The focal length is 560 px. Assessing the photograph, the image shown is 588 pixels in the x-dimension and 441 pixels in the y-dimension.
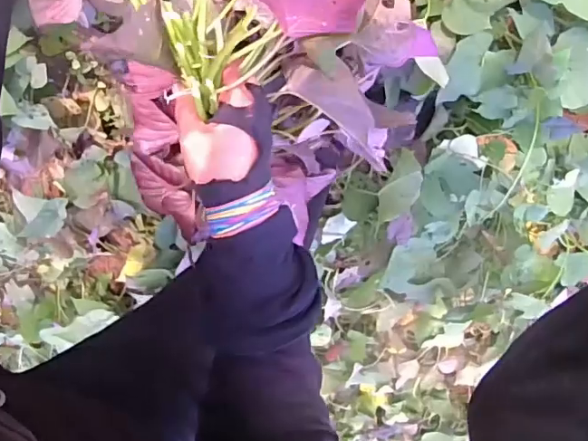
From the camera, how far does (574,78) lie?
0.672 metres

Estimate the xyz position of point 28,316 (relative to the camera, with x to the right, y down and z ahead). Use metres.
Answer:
(-0.702, 0.283, 1.381)

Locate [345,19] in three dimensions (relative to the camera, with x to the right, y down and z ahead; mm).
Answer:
(35, -123, 332)

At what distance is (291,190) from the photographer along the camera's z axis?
491 mm

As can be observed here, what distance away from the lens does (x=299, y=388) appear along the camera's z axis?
400 millimetres

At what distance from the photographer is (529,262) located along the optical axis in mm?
1300

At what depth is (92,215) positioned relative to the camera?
1.044 metres

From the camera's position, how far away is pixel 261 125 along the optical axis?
0.381 metres

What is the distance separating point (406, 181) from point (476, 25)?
0.219 metres

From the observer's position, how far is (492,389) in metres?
0.175

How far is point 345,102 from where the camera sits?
449 millimetres

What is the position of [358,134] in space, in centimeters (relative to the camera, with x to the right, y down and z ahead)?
(5.5, -7.0, 46.4)

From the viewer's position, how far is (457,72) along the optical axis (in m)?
0.692

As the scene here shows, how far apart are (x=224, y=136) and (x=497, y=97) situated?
48.7cm
